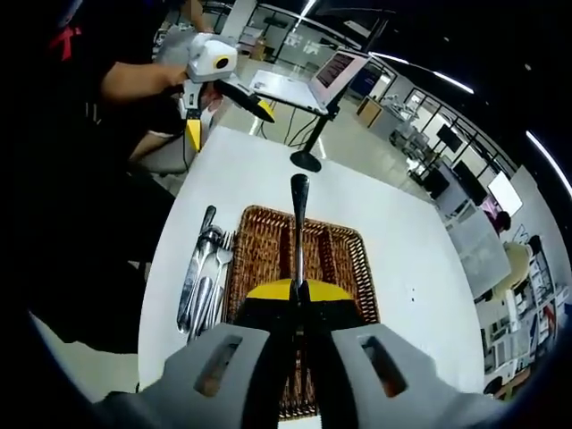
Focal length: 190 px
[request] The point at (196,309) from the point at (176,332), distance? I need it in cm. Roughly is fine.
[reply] 5 cm.
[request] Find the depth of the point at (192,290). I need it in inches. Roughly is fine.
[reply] 9 in.
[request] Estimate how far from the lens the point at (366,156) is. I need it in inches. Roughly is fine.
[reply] 125 in.
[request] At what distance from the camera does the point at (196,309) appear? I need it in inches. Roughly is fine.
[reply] 8 in.
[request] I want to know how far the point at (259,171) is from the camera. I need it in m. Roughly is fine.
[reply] 0.48 m.
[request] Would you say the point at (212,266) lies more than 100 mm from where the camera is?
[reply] Yes.
